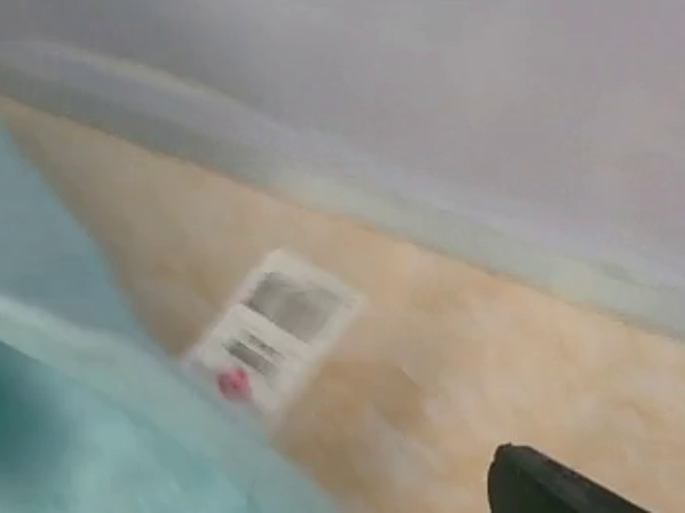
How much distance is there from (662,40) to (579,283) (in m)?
0.139

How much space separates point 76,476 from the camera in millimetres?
365

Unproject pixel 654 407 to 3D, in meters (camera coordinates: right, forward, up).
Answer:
(0.136, 0.383, -0.067)

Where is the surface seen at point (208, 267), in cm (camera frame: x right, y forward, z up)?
(-7.0, 44.1, -0.6)

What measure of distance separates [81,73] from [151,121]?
5.5 cm

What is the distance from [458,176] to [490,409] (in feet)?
0.379

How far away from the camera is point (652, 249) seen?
0.404m

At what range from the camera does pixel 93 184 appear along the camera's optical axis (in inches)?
18.71

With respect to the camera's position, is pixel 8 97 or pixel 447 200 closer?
pixel 447 200

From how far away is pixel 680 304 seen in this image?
405 mm

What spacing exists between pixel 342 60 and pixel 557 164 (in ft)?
0.348

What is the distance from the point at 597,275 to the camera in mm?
416

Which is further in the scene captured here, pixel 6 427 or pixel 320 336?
pixel 320 336

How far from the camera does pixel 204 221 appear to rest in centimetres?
45.6

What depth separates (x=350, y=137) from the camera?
443 millimetres

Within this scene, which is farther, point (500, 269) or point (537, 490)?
point (500, 269)

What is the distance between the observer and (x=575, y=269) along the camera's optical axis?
41.9cm

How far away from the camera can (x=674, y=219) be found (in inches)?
15.04

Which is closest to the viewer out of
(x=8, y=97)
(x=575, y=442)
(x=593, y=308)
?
(x=575, y=442)

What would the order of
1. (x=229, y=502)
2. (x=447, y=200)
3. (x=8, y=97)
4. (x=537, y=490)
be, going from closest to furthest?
(x=537, y=490)
(x=229, y=502)
(x=447, y=200)
(x=8, y=97)

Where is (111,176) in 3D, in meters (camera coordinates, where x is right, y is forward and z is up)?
(-0.131, 0.477, 0.045)

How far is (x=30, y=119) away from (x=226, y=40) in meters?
0.155

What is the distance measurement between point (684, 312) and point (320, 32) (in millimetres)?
207
